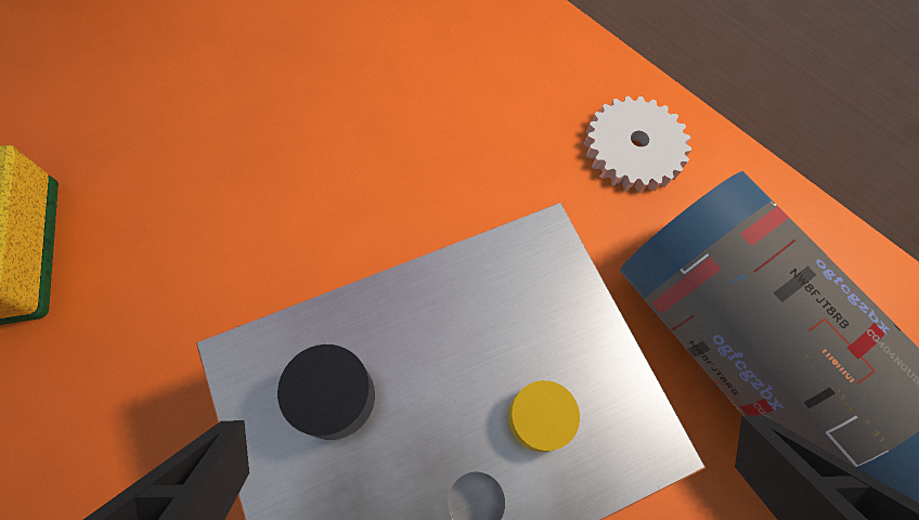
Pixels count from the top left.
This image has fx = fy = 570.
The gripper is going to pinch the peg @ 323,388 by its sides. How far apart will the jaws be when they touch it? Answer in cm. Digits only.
2.6
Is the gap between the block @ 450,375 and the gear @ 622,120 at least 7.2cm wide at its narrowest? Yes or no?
no
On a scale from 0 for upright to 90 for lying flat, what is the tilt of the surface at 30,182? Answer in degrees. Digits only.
0
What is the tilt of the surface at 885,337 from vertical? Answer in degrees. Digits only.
72
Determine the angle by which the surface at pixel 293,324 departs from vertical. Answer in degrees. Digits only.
90
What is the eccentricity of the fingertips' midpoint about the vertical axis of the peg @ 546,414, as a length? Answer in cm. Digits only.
2.4
